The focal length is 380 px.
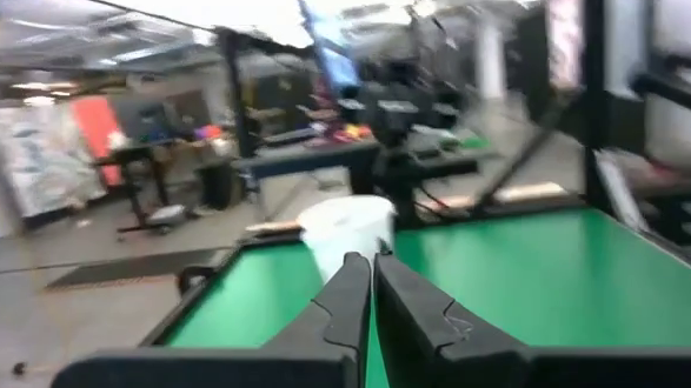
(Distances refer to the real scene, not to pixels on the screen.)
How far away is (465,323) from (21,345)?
322.1 cm

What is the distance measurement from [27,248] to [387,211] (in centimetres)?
548.4

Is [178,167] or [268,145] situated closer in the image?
[268,145]

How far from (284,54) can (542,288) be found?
41.96 inches

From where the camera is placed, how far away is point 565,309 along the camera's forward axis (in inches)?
17.87

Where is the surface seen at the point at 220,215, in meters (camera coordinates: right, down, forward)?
(-1.447, 0.254, 4.376)

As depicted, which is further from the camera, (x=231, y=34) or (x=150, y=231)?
(x=150, y=231)

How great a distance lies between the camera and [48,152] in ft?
16.740

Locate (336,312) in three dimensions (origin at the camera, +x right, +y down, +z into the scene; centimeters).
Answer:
(-0.2, 2.2, 7.0)

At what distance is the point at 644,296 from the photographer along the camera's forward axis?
0.454 metres

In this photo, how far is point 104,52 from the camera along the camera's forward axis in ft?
16.541

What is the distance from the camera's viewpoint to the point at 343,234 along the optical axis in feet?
1.760

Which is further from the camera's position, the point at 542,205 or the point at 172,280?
the point at 172,280

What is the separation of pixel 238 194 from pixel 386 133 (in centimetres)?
422.1

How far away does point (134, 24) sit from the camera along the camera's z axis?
5030 millimetres

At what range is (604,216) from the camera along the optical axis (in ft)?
2.239

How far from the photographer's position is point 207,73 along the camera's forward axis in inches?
215.18
